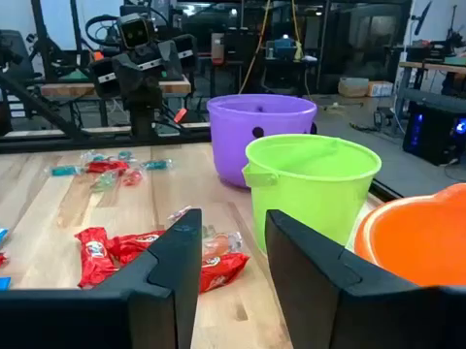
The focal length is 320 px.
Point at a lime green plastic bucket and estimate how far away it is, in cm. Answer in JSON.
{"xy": [295, 163], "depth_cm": 43.3}
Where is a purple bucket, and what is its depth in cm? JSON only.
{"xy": [249, 116], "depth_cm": 45.0}
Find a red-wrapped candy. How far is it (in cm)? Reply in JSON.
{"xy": [99, 268], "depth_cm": 32.8}
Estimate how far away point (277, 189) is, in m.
0.322
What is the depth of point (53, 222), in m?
0.429
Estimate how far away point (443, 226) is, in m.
0.215
